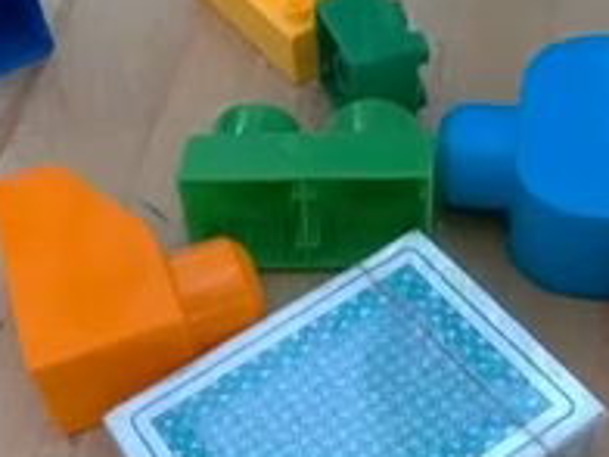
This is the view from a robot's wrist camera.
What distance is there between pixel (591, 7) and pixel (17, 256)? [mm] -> 198 mm
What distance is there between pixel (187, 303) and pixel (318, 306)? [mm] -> 31 mm
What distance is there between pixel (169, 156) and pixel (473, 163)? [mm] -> 94 mm
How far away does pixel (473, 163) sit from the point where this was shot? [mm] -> 261 mm
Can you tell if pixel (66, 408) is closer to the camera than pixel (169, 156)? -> yes
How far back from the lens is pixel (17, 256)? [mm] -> 241 mm
